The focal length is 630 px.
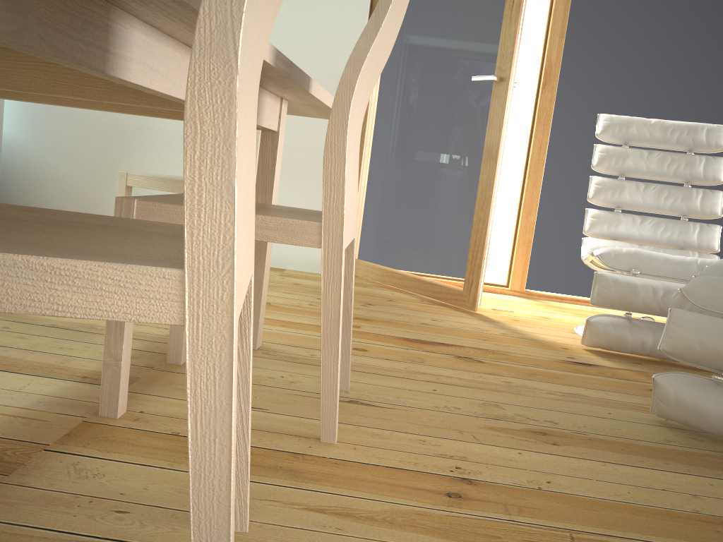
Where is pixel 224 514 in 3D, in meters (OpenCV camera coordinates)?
(-0.13, 0.24, 0.57)

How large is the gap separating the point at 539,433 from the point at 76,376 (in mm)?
1075

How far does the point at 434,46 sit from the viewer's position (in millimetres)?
2931

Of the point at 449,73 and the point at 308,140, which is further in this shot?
the point at 308,140

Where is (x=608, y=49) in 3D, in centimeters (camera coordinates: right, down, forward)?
(127, -104, 322)

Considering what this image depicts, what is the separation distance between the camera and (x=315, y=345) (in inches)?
76.4

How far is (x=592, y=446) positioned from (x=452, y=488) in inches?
17.8

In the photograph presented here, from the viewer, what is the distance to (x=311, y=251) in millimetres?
3291

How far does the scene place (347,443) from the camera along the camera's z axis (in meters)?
1.26

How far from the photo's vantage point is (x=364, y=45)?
1156mm

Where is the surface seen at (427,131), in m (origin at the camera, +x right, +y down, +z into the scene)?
(0.31, -0.57, 2.96)

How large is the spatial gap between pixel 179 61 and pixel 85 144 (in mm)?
2543

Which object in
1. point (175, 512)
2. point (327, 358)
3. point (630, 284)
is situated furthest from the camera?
point (630, 284)

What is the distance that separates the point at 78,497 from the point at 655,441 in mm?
1254

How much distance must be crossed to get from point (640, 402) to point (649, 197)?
1.31m

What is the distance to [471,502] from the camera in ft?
3.57

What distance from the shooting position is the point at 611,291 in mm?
2223

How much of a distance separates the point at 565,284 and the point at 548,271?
116 millimetres

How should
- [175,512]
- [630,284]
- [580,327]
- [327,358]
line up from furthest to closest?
[580,327]
[630,284]
[327,358]
[175,512]

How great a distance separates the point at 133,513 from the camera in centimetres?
93

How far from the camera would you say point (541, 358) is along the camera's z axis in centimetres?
212

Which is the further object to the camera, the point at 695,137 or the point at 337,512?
the point at 695,137

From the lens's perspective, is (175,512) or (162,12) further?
(175,512)
